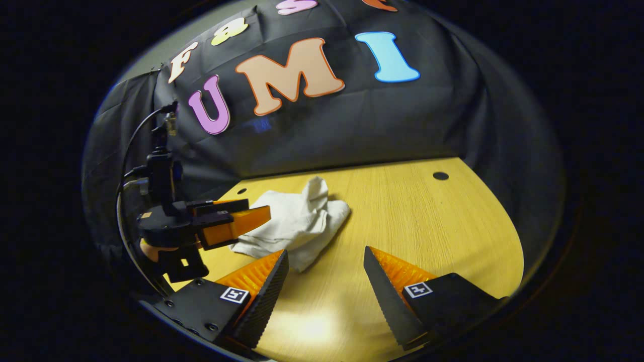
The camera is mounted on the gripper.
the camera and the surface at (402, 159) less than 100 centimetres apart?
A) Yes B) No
A
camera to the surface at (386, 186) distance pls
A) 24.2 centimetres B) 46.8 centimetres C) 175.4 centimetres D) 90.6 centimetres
B
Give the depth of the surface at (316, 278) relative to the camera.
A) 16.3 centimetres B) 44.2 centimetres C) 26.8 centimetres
C
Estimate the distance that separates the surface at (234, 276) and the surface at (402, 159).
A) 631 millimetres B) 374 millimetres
A
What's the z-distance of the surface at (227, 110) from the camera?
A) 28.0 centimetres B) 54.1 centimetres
B
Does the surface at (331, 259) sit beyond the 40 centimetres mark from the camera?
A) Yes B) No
B
